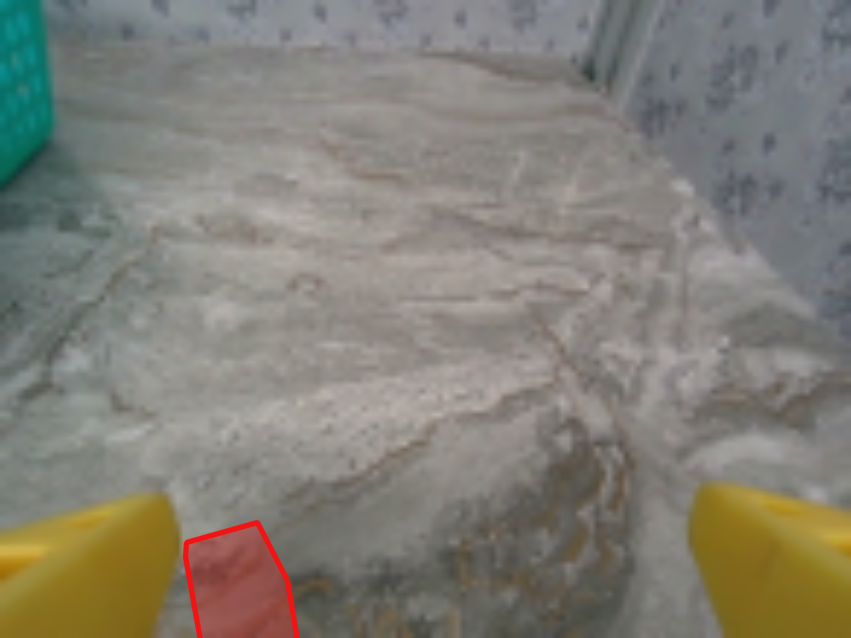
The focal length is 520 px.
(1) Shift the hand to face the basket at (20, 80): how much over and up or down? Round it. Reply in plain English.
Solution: The move is 19 cm to the left and 7 cm up.
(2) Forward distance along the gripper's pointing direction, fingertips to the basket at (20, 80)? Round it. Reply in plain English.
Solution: 19 cm along the approach axis.
